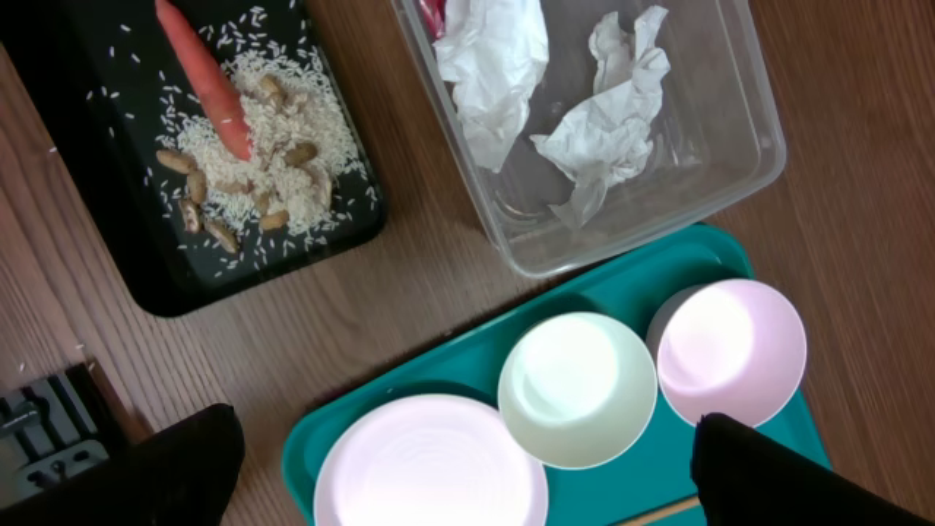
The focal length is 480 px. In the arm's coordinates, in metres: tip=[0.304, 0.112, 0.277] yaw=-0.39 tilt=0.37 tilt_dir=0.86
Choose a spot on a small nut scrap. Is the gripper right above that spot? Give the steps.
Small nut scrap: at (177, 161)
Spot straight below the gripper: (426, 268)
Gap right in the picture ≈ -0.181 m
Gap up in the picture ≈ 0.079 m
Picture right, in the arm's axes = (cos(yaw), sin(yaw)) = (cos(-0.39), sin(-0.39)) = (0.925, -0.380)
Picture up, in the arm's axes = (-sin(yaw), cos(yaw)) = (0.380, 0.925)
Move = gap right · picture right + gap up · picture up = -0.181 · (0.925, -0.380) + 0.079 · (0.380, 0.925) = (-0.137, 0.142) m
New position = tip + move = (0.304, 0.112) + (-0.137, 0.142) = (0.167, 0.254) m
Distance to move = √((-0.137)² + 0.142²) = 0.197 m
Lined up (within 0.02 m)? 0.197 ≥ 0.02, so no
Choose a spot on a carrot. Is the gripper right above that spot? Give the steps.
Carrot: at (215, 92)
Spot straight below the gripper: (426, 268)
Gap right in the picture ≈ -0.144 m
Gap up in the picture ≈ 0.125 m
Picture right, in the arm's axes = (cos(yaw), sin(yaw)) = (cos(-0.39), sin(-0.39)) = (0.925, -0.380)
Picture up, in the arm's axes = (-sin(yaw), cos(yaw)) = (0.380, 0.925)
Move = gap right · picture right + gap up · picture up = -0.144 · (0.925, -0.380) + 0.125 · (0.380, 0.925) = (-0.086, 0.170) m
New position = tip + move = (0.304, 0.112) + (-0.086, 0.170) = (0.218, 0.282) m
Distance to move = √((-0.086)² + 0.170²) = 0.191 m
Lined up (within 0.02 m)? 0.191 ≥ 0.02, so no
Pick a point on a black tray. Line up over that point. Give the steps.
Black tray: at (60, 34)
Spot straight below the gripper: (426, 268)
Gap right in the picture ≈ -0.255 m
Gap up in the picture ≈ 0.165 m
Picture right, in the arm's axes = (cos(yaw), sin(yaw)) = (cos(-0.39), sin(-0.39)) = (0.925, -0.380)
Picture up, in the arm's axes = (-sin(yaw), cos(yaw)) = (0.380, 0.925)
Move = gap right · picture right + gap up · picture up = -0.255 · (0.925, -0.380) + 0.165 · (0.380, 0.925) = (-0.173, 0.250) m
New position = tip + move = (0.304, 0.112) + (-0.173, 0.250) = (0.131, 0.362) m
Distance to move = √((-0.173)² + 0.250²) = 0.304 m
Already lined up (within 0.02 m)? 0.304 ≥ 0.02, so no
